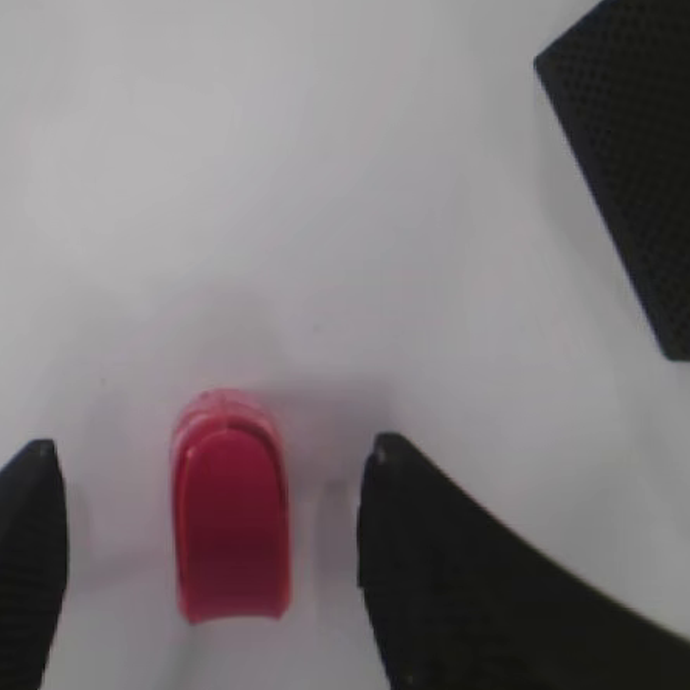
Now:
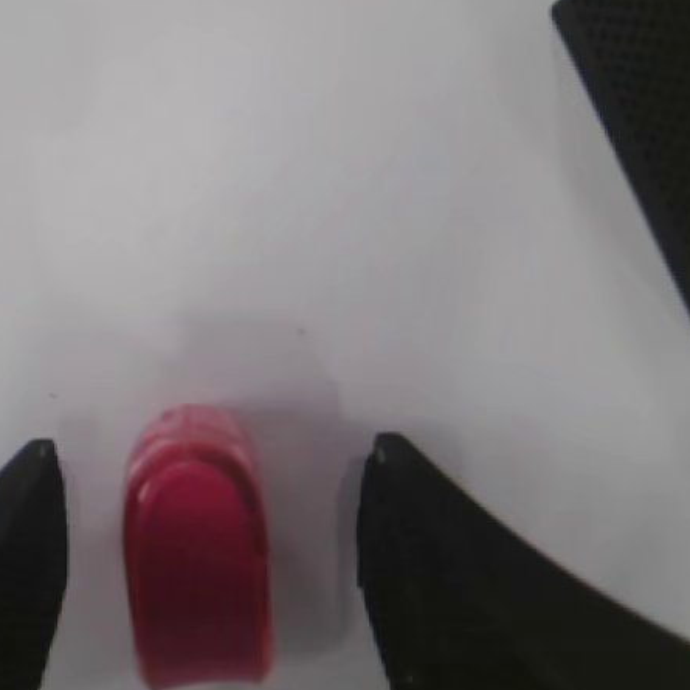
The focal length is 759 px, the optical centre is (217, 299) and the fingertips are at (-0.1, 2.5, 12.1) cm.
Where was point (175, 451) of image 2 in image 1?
[215, 423]
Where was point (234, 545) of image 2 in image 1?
[264, 498]
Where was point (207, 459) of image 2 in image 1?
[242, 429]
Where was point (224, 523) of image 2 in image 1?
[256, 479]
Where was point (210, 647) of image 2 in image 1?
[240, 586]
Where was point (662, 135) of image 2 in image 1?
[624, 171]
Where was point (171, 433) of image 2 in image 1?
[209, 409]
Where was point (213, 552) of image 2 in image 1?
[245, 505]
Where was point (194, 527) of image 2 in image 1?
[231, 484]
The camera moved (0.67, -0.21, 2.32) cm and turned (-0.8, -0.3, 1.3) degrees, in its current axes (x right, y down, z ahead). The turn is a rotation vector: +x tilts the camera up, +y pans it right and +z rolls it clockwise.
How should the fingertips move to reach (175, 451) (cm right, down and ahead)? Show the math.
In image 1: (215, 423)
Lens distortion: small
With the camera's turn undone = (215, 423) rotated by (0.8, 0.3, -1.3) degrees = (222, 412)
Shift in x = 222 − 175 = 47 px
Pixels from centre = 222 − 217 = 5 px
Depth = (focal length × move right − pixels from centre × move ahead) ÷ shift = (759 × 0.67 − 5 × 2.32) ÷ 47 = (508.53 − 11.6) ÷ 47 = 496.93 ÷ 47 = 10.6 cm
Right of the camera = (x − centre x) × depth ÷ focal length = (175 − 217) × 10.6 ÷ 759 = -0.6 cm
Down from the camera = (y − centre y) × depth ÷ focal length = (451 − 299) × 10.6 ÷ 759 = 2.1 cm
From the fingertips = (right, down, depth) − fingertips = (-0.6, 2.1, 10.6) − (-0.1, 2.5, 12.1) = (-0.5, -0.4, -1.5) cm
If I closed now, would that point be between the fingertips? yes
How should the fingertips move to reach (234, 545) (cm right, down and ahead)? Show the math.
In image 1: (264, 498)
Lens distortion: small
With the camera's turn undone = (264, 498) rotated by (0.8, 0.3, -1.3) degrees = (272, 486)
Shift in y = 486 − 545 = -59 px
Pixels from centre = 486 − 299 = 187 px
Depth = (focal length × move down − pixels from centre × move ahead) ÷ shift = (759 × (-0.21) − 187 × 2.32) ÷ (-59) = (-159.39 − 433.84) ÷ (-59) = -593.23 ÷ (-59) = 10.1 cm
Right of the camera = (x − centre x) × depth ÷ focal length = (234 − 217) × 10.1 ÷ 759 = 0.2 cm
Down from the camera = (y − centre y) × depth ÷ focal length = (545 − 299) × 10.1 ÷ 759 = 3.3 cm
From the fingertips = (right, down, depth) − fingertips = (0.2, 3.3, 10.1) − (-0.1, 2.5, 12.1) = (0.3, 0.8, -2.0) cm
If I closed now, would that point be between the fingertips? yes
